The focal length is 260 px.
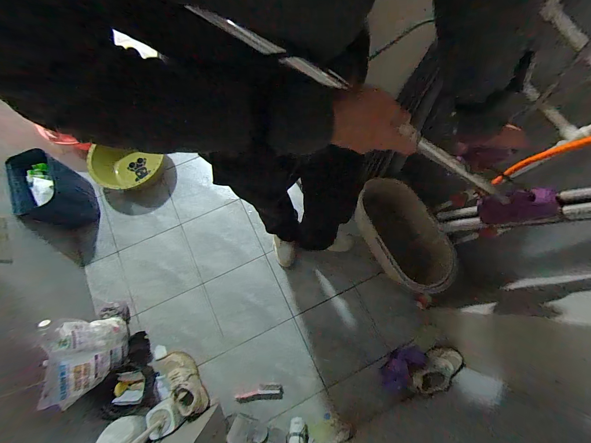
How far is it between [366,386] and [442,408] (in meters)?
0.266

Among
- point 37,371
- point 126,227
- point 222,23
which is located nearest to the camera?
point 222,23

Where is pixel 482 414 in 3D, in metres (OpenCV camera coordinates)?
(0.623, 0.643, 0.870)

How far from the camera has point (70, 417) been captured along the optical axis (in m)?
0.798

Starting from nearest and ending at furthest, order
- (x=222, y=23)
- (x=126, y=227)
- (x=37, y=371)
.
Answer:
(x=222, y=23) < (x=37, y=371) < (x=126, y=227)

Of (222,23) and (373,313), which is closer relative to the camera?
(222,23)

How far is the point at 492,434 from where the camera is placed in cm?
82.7

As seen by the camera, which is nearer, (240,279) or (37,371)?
(37,371)

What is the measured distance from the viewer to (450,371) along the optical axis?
98.5cm

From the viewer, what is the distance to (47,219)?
100.7 centimetres

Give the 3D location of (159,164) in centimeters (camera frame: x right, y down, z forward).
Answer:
(-62.5, -26.2, 119.7)

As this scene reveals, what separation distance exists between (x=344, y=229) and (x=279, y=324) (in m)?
0.490

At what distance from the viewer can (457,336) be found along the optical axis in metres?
1.014

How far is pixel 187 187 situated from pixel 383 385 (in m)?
1.223

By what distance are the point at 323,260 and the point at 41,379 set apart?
982 mm

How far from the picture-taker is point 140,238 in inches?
47.02

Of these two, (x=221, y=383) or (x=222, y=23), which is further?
(x=221, y=383)

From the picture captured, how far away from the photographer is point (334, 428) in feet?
3.223

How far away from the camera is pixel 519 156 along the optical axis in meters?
0.629

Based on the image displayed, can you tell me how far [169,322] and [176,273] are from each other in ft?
0.683

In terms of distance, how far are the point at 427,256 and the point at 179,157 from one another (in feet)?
3.993

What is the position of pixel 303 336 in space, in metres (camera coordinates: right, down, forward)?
(0.033, 0.483, 1.100)

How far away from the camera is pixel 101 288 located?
1091 millimetres
